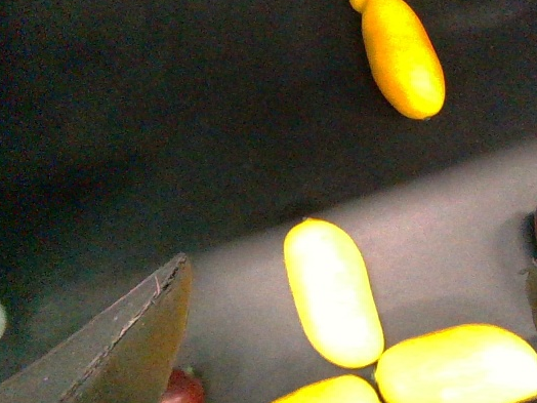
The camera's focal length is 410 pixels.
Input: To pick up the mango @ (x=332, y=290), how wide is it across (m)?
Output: about 0.058 meters
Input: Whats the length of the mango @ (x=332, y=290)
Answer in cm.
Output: about 11.3 centimeters
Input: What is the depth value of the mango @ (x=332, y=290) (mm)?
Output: about 294 millimeters
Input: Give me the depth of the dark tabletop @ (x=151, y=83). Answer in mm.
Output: about 413 millimeters
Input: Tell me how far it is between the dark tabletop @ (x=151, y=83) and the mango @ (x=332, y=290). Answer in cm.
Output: about 28.1 centimeters
